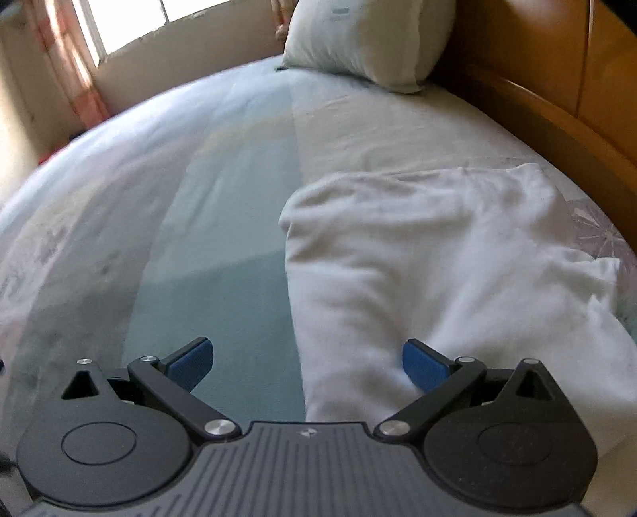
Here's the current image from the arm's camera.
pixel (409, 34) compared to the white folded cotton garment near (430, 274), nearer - the white folded cotton garment near (430, 274)
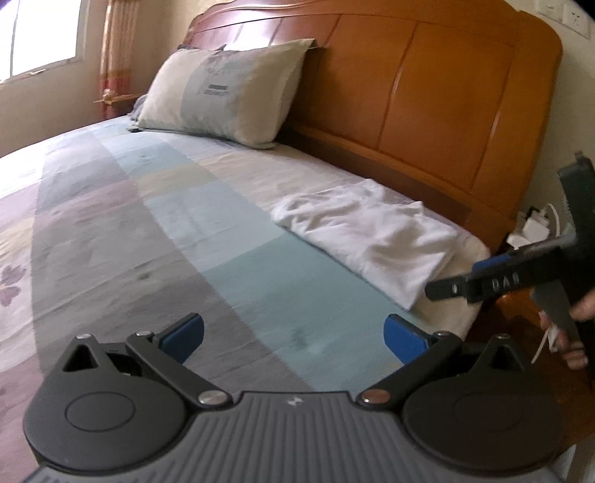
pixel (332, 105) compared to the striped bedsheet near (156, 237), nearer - the striped bedsheet near (156, 237)
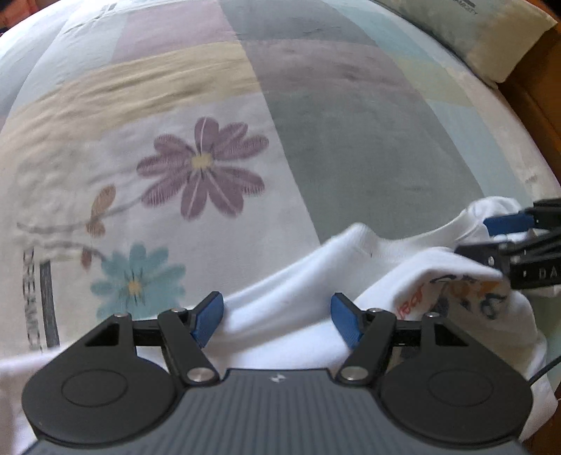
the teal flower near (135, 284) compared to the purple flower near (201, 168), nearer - the teal flower
